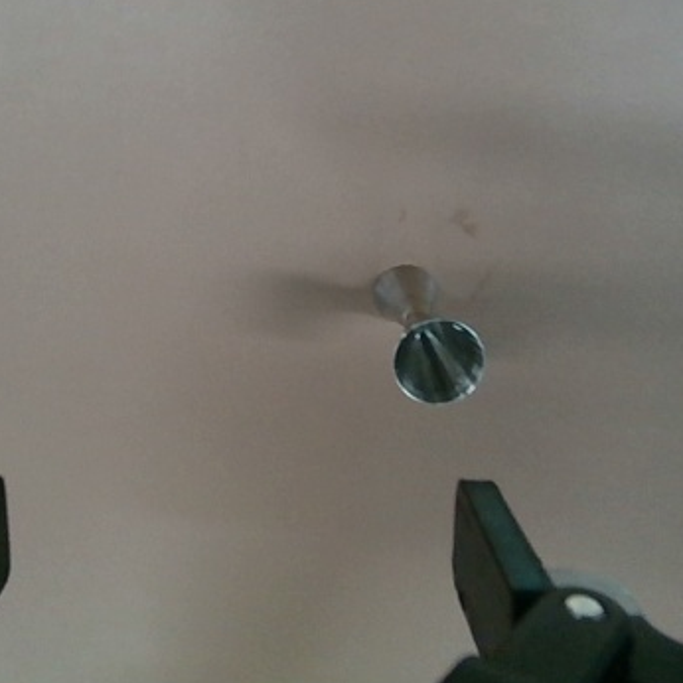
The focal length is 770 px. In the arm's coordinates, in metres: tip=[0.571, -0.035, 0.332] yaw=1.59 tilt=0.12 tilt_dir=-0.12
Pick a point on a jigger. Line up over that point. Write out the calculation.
Jigger: at (431, 342)
Going straight down, the gripper lands at: (271, 222)
Offset right in the image ≈ 0.084 m
Offset up in the image ≈ -0.044 m
Image right, in the arm's axes = (cos(yaw), sin(yaw)) = (cos(1.59), sin(1.59)) = (-0.019, 1.000)
Image up, in the arm's axes = (-sin(yaw), cos(yaw)) = (-1.000, -0.019)
Move = offset right × image right + offset up × image up = 0.084 × (-0.019, 1.000) + (-0.044) × (-1.000, -0.019) = (0.042, 0.085) m
Goal = tip + move = (0.571, -0.035) + (0.042, 0.085) = (0.613, 0.050) m
Length of the move = √(0.042² + 0.085²) = 0.095 m
Already lined up (within 0.02 m)? 0.095 ≥ 0.02, so no
